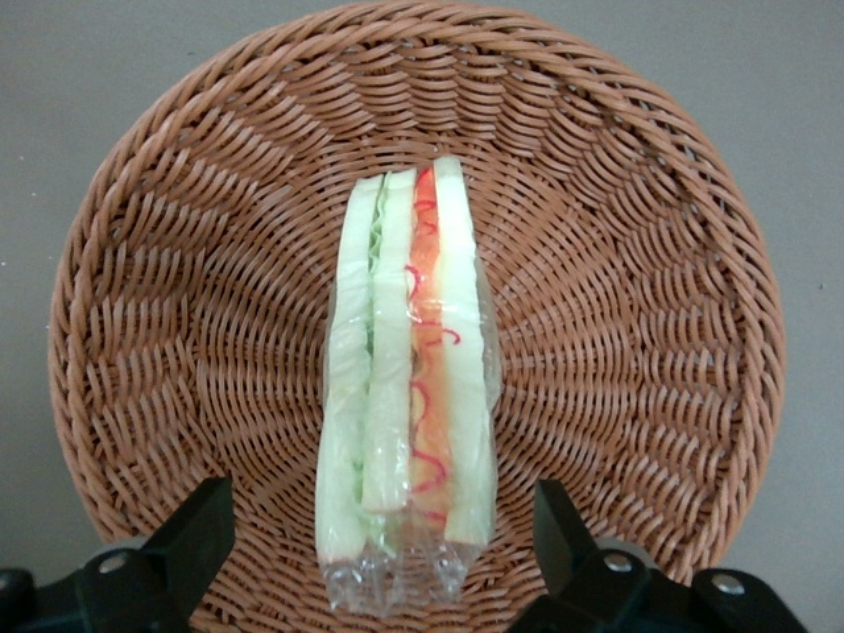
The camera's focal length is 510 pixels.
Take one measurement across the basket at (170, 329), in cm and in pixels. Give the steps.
Physical size ≈ 28.6 cm
Opposite edges: (50, 316), (781, 316)
Apparent size = 781 - 50 = 731 px
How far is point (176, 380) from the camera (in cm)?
24.7
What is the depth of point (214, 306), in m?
0.245
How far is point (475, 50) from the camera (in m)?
0.186
